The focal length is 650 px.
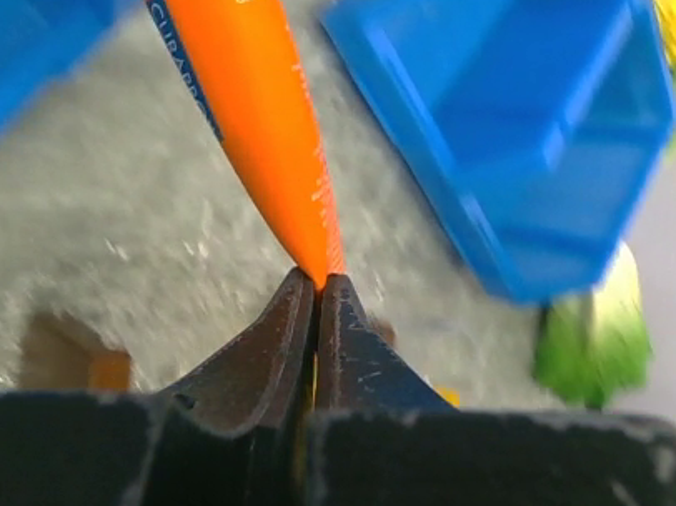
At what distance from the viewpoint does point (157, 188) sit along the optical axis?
364mm

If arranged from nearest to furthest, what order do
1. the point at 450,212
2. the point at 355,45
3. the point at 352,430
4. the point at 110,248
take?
the point at 352,430 < the point at 110,248 < the point at 355,45 < the point at 450,212

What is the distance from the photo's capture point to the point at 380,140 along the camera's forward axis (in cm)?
48.2

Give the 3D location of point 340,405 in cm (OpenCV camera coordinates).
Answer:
(0.0, 1.7, 7.6)

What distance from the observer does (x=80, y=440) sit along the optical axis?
0.034 meters

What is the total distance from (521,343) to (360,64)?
39.5cm

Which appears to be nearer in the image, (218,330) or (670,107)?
(218,330)

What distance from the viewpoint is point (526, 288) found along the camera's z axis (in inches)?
21.70

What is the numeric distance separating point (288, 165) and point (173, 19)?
3.6cm

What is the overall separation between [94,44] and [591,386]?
1.941 feet

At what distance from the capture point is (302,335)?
0.339 feet

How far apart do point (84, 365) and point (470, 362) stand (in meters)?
0.419

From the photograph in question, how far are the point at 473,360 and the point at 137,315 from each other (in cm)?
35.8

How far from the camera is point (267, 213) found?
0.447ft

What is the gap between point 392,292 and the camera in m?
0.523

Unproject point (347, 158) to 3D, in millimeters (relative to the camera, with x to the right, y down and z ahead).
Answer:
(7, -67, 462)

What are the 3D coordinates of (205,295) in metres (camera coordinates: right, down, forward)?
(-0.080, 0.025, 0.400)

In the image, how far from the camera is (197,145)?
0.376 m

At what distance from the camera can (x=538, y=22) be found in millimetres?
521

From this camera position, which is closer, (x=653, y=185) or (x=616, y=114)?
(x=616, y=114)

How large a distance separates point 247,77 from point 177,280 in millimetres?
275

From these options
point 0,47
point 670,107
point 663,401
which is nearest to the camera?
point 0,47
